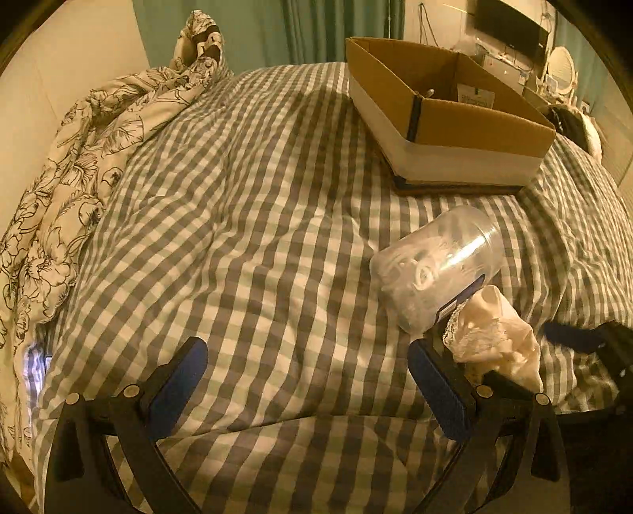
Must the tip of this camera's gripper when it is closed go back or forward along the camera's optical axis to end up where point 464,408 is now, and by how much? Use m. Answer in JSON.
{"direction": "back", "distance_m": 0.074}

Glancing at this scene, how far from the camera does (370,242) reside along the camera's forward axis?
0.193 meters

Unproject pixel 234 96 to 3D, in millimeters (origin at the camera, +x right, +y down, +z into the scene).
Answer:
(-128, -296, 326)

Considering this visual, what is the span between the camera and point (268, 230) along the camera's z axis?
0.194 meters

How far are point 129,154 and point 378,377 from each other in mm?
376

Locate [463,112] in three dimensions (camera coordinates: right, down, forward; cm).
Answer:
(11.7, -11.9, 12.8)

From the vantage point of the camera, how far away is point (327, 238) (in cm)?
19.1

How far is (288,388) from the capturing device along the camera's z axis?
0.132 metres

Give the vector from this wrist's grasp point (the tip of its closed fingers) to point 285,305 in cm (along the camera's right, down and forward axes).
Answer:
(-1.5, -1.1, 2.7)

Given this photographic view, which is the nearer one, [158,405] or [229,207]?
[158,405]

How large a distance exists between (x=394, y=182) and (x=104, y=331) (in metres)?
0.270

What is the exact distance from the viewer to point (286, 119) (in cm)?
26.7

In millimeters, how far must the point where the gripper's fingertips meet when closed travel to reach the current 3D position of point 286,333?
24

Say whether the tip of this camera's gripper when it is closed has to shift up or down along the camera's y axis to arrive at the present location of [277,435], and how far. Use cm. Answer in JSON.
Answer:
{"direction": "down", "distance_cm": 5.3}

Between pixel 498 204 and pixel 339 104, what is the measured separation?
0.247m

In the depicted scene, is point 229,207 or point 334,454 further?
point 229,207

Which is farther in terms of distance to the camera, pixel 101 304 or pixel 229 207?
pixel 229 207

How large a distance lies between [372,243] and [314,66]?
50.2 centimetres

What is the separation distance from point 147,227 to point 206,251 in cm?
5.8

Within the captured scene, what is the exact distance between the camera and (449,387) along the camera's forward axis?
6.8 centimetres

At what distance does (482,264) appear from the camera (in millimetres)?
137

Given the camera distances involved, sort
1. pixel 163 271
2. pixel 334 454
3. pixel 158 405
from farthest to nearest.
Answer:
pixel 163 271, pixel 334 454, pixel 158 405

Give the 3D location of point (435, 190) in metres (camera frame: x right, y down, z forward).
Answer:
(0.127, -0.079, 0.212)

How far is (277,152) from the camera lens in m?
0.238

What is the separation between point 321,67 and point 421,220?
18.17 inches

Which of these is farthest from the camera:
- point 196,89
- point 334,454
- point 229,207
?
point 196,89

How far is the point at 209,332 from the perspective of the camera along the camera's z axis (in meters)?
0.144
